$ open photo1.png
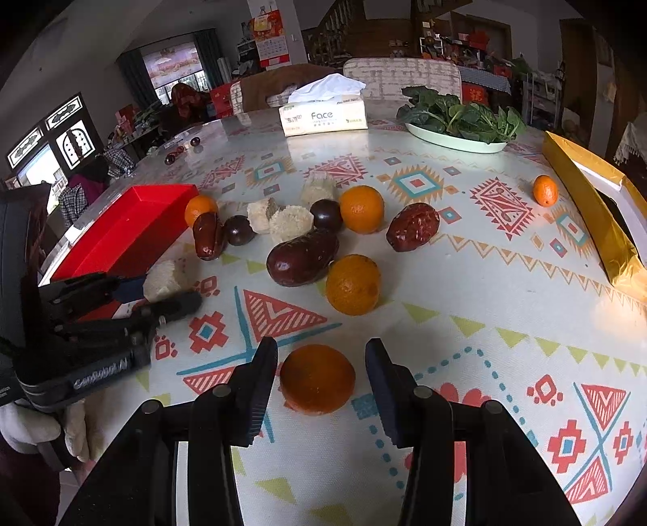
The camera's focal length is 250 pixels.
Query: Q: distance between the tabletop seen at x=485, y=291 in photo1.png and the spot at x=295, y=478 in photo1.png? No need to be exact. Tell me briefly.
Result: Looks like 15 centimeters.
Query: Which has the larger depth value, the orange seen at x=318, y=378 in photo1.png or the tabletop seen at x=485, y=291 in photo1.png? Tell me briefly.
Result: The farther one is the tabletop.
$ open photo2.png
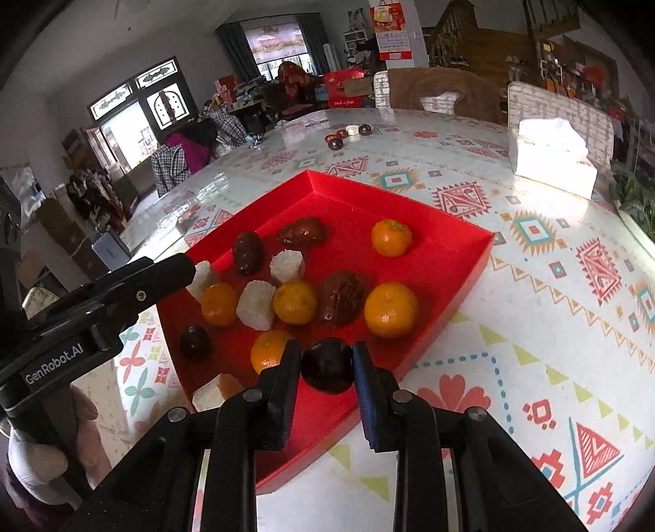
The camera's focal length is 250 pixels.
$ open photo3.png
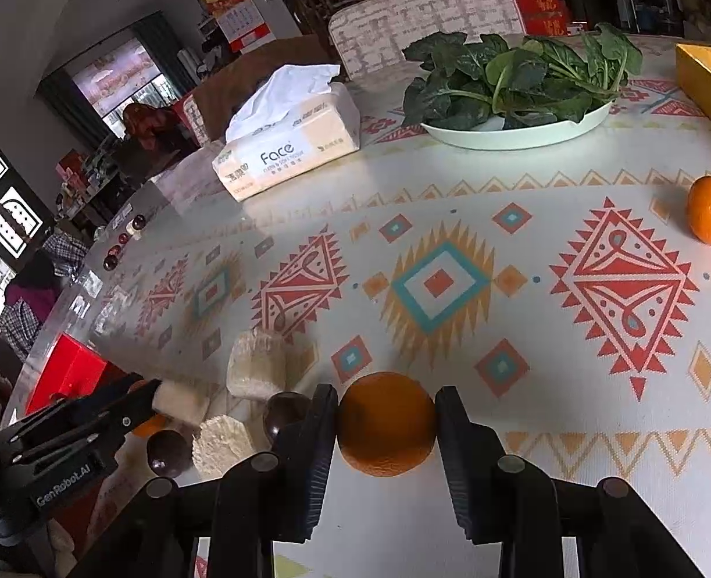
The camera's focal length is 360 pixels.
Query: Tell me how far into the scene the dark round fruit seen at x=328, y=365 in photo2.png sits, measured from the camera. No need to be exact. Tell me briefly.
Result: It's 11 centimeters away.
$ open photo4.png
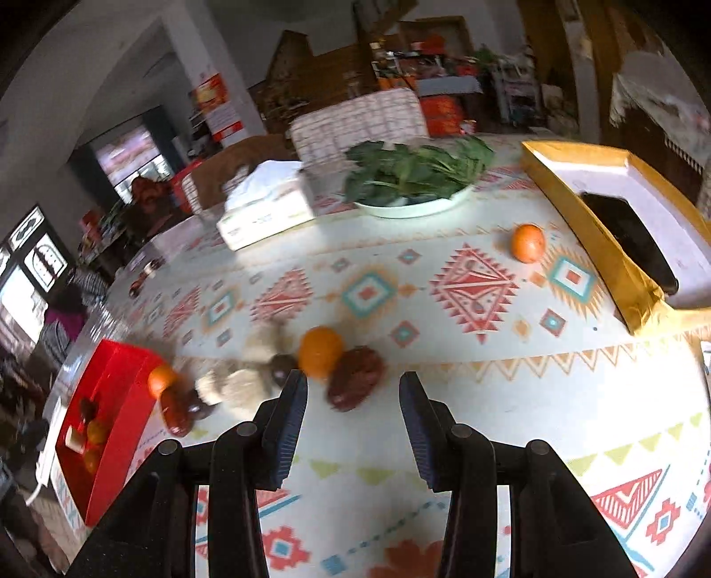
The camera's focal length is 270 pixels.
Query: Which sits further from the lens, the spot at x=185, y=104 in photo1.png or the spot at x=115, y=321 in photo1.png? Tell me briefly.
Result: I think the spot at x=185, y=104 in photo1.png.
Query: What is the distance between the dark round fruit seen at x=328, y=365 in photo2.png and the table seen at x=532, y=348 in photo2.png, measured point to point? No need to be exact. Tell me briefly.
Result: That's roughly 14 centimeters.
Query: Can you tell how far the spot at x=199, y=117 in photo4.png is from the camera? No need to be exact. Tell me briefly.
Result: 446 centimeters from the camera.
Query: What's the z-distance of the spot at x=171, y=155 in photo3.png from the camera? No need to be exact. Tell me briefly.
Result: Around 303 centimeters.
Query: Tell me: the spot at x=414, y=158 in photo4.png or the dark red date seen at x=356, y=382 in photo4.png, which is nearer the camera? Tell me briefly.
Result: The dark red date seen at x=356, y=382 in photo4.png is in front.
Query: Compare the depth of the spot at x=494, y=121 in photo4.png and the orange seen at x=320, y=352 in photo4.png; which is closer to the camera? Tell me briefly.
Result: The orange seen at x=320, y=352 in photo4.png is closer.
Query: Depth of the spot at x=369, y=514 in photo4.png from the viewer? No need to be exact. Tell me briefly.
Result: About 12 centimeters from the camera.
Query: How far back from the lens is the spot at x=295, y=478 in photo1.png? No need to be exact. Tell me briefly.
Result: Approximately 9 centimeters.
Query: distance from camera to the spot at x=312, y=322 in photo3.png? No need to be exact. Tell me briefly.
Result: Roughly 20 centimeters.
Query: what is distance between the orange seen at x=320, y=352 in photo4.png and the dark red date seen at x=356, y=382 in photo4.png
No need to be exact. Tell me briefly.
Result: That's roughly 3 centimeters.
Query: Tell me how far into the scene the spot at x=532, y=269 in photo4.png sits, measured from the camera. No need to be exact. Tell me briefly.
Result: About 19 centimeters.
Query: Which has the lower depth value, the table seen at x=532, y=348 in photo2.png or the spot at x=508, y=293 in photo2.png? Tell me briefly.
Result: The table seen at x=532, y=348 in photo2.png sits closer.
